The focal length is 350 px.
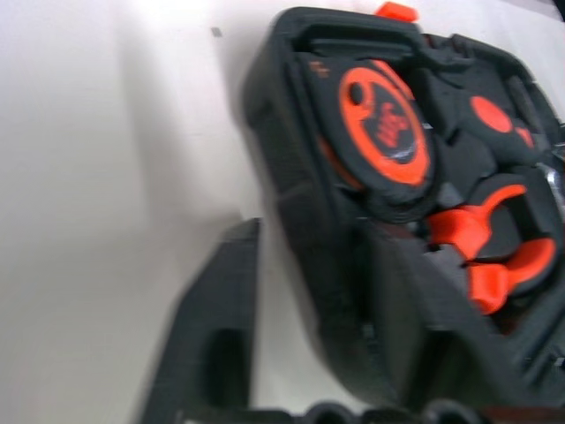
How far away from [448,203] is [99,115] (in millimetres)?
122

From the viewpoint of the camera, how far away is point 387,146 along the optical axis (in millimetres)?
121

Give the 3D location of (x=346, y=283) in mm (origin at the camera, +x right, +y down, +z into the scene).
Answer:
(17, 19, 92)

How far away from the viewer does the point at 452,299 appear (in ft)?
0.218

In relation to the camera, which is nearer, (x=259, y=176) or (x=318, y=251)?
(x=318, y=251)

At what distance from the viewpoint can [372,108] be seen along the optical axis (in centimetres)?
12.4

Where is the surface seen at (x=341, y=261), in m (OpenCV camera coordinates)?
(0.016, 0.013, 0.093)

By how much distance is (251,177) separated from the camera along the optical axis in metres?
0.124

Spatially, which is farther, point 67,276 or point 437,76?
point 437,76

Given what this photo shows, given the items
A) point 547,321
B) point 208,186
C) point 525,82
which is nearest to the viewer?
point 208,186

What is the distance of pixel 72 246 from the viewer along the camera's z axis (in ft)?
0.296

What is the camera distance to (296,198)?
103 millimetres

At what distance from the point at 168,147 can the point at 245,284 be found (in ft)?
0.212

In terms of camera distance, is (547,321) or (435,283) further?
(547,321)

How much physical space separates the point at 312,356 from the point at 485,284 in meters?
0.066

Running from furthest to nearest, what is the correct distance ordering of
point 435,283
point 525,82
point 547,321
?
1. point 525,82
2. point 547,321
3. point 435,283

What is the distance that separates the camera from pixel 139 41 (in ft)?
0.391

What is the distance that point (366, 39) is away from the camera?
0.129 metres

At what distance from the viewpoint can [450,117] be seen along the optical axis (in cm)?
14.6

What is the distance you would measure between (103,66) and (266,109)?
0.181ft

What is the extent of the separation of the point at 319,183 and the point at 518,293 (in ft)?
0.339

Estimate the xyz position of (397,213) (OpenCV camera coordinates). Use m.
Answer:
(0.037, 0.000, 0.111)

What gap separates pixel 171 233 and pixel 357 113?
72 mm
